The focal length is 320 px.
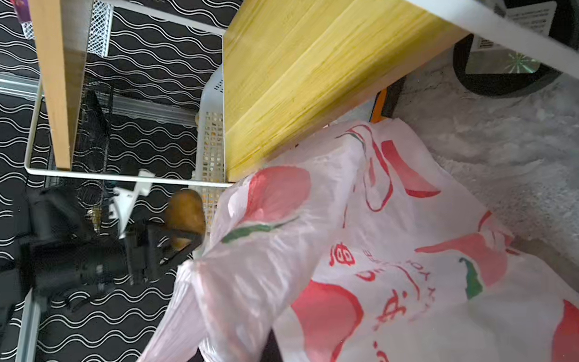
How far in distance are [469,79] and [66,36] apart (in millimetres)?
303

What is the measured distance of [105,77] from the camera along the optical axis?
721 mm

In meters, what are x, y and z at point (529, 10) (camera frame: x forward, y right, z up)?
(0.254, 0.180, 0.122)

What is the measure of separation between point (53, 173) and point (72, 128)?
0.198 ft

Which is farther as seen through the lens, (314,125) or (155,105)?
(155,105)

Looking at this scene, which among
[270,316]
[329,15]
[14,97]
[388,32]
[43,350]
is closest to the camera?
[270,316]

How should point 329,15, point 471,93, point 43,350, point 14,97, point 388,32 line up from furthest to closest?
1. point 14,97
2. point 43,350
3. point 471,93
4. point 329,15
5. point 388,32

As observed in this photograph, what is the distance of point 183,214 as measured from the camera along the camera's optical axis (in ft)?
1.52

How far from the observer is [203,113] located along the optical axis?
66.9 cm

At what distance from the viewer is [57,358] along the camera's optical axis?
24.98 inches

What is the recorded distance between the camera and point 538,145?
266mm

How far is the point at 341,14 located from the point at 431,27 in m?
0.07

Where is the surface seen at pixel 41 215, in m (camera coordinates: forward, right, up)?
(0.358, -0.305, -0.039)

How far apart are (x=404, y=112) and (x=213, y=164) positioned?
1.371ft

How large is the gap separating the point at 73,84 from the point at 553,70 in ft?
1.12

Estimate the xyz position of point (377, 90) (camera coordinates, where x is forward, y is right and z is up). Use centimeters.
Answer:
(19.6, 5.2, 5.2)

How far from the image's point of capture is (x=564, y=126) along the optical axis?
0.833 ft

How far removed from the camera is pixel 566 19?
23.6cm

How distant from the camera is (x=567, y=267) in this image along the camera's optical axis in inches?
9.84

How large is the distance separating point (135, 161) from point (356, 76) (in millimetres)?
771

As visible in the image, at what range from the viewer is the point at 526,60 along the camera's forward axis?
0.26 metres

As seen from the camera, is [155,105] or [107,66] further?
[155,105]
